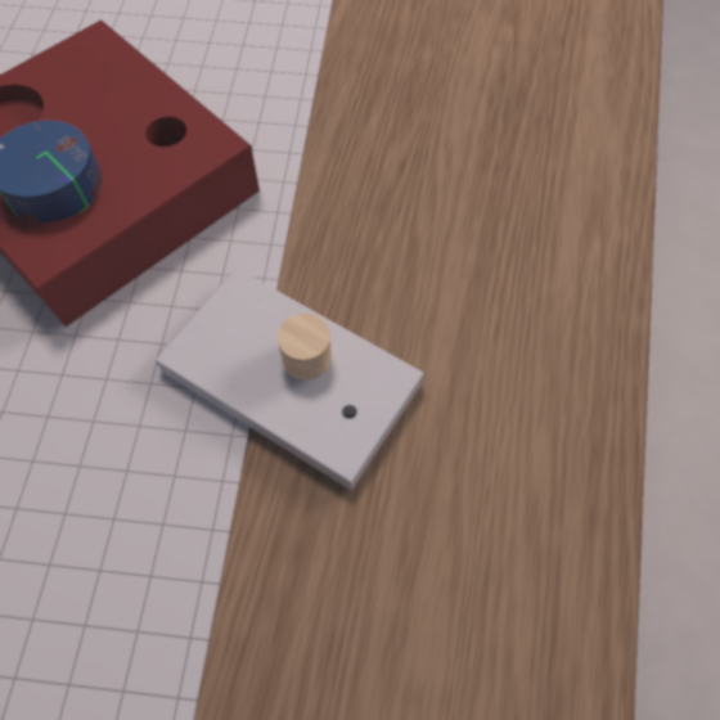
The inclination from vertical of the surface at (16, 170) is 90 deg.
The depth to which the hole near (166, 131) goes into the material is 1.4 centimetres.
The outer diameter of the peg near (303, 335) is 1.9 centimetres.
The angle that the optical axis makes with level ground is 63 deg.
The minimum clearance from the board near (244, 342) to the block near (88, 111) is 3.1 centimetres.
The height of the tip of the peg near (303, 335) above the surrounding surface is 1.7 centimetres.
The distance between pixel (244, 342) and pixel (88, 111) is 12.7 centimetres.
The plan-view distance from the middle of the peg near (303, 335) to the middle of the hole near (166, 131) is 11.5 centimetres.
